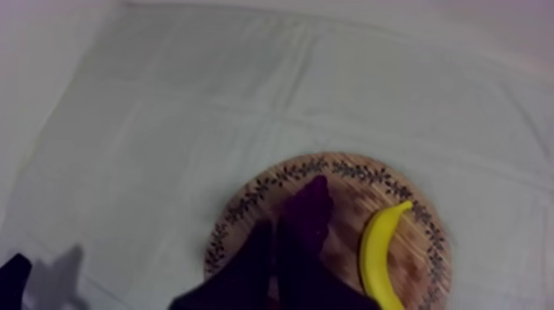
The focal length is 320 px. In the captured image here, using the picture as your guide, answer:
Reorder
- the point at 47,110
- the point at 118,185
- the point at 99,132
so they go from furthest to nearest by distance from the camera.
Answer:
the point at 47,110 → the point at 99,132 → the point at 118,185

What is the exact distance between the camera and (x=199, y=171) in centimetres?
44.5

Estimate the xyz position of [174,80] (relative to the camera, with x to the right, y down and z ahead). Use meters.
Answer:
(-0.191, -0.130, 0.515)

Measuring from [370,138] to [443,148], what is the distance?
0.10 m

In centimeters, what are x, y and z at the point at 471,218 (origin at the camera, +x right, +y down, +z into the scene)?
(24.1, 8.0, 36.1)

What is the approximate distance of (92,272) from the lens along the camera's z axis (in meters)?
0.41

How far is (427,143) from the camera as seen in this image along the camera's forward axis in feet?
1.34

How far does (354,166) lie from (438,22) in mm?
278

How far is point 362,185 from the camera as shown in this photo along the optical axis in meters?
0.40

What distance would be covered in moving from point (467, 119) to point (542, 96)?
0.17m

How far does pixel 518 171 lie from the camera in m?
0.37

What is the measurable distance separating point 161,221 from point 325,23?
41.0 centimetres

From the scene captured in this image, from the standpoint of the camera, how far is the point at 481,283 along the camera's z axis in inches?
12.96

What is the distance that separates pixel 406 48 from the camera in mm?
467

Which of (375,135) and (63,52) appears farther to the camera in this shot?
(63,52)

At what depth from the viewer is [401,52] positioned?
466mm

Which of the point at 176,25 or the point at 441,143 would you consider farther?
the point at 176,25

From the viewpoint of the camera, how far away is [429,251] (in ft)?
1.14

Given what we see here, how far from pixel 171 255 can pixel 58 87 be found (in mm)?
476

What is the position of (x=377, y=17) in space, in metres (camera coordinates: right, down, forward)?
(0.151, -0.229, 0.480)

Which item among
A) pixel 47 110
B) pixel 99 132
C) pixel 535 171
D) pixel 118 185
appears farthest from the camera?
pixel 47 110

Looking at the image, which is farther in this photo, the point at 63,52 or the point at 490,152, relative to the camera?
the point at 63,52

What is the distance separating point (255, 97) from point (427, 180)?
0.27 m
